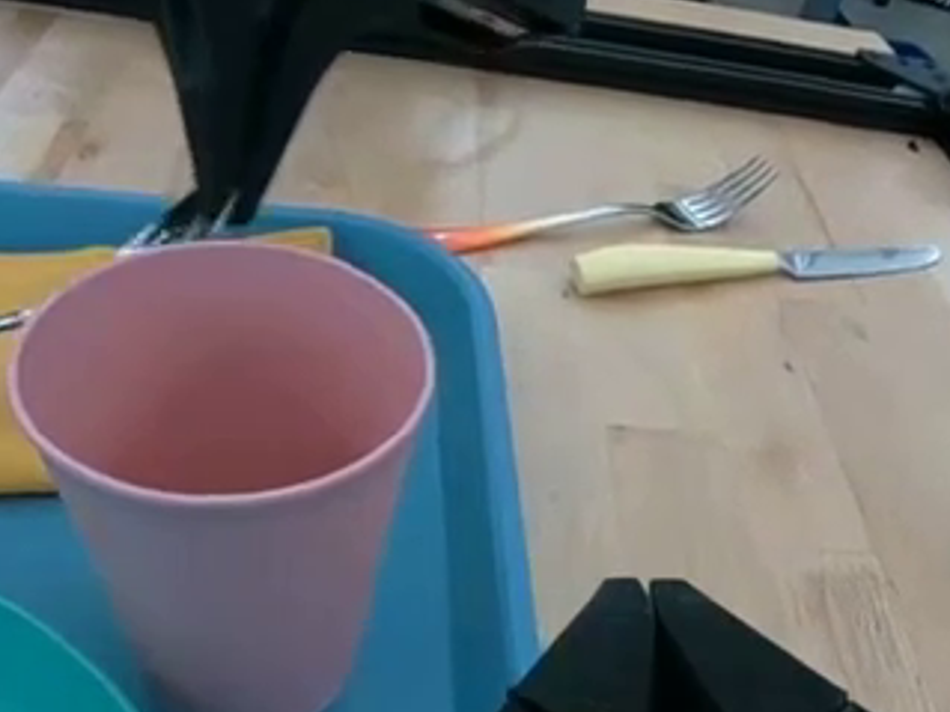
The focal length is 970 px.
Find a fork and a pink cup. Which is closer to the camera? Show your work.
Fork: pixel (692, 213), depth ≈ 49.5 cm
Pink cup: pixel (227, 361), depth ≈ 23.8 cm
Comparison: 23.8 < 49.5
Answer: pink cup
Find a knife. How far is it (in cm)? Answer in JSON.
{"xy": [623, 266], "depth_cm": 43.7}
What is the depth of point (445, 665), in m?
0.280
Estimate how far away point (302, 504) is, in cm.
18.4
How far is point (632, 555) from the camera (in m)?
0.329
